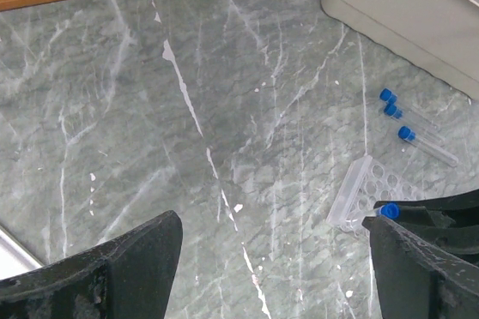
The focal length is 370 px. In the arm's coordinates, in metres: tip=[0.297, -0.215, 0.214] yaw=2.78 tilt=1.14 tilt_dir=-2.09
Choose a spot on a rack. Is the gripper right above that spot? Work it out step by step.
Rack: pixel (353, 193)
Spot straight below the gripper: (208, 242)
Error right in the picture ≈ 0.146 m
Error up in the picture ≈ 0.056 m
Picture right, in the arm's axes = (cos(yaw), sin(yaw)) = (cos(2.78), sin(2.78)) = (-0.935, 0.354)
Picture up, in the arm's axes = (-sin(yaw), cos(yaw)) = (-0.354, -0.935)
Move = error right × picture right + error up × picture up = 0.146 × (-0.935, 0.354) + 0.056 × (-0.354, -0.935) = (-0.156, -0.001) m
Target = tip + move = (0.297, -0.215) + (-0.156, -0.001) = (0.141, -0.216) m
Distance to move = √((-0.156)² + (-0.001)²) = 0.156 m
Lined up (within 0.02 m)? 0.156 ≥ 0.02, so no
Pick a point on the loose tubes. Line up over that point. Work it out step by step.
Loose tubes: pixel (407, 133)
Spot straight below the gripper: (208, 242)
Error right in the picture ≈ 0.211 m
Error up in the picture ≈ 0.128 m
Picture right, in the arm's axes = (cos(yaw), sin(yaw)) = (cos(2.78), sin(2.78)) = (-0.935, 0.354)
Picture up, in the arm's axes = (-sin(yaw), cos(yaw)) = (-0.354, -0.935)
Move = error right × picture right + error up × picture up = 0.211 × (-0.935, 0.354) + 0.128 × (-0.354, -0.935) = (-0.243, -0.045) m
Target = tip + move = (0.297, -0.215) + (-0.243, -0.045) = (0.054, -0.260) m
Distance to move = √((-0.243)² + (-0.045)²) = 0.247 m
Already lined up (within 0.02 m)? 0.247 ≥ 0.02, so no
